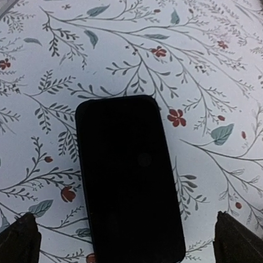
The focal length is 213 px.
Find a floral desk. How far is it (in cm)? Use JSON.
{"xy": [190, 55], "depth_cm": 22.3}
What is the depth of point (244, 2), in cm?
29.0
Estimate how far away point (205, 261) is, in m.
0.149
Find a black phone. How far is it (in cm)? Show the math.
Location: (129, 182)
Edge pixels: (83, 191), (173, 177)
Size in pixels = sqrt((173 - 83)**2 + (191 - 177)**2) = 91 px
Real size ~ 7.1 cm
Depth = focal length * real size / size in pixels = 213 * 7.1 / 91 = 16.6 cm
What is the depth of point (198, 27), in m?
0.243
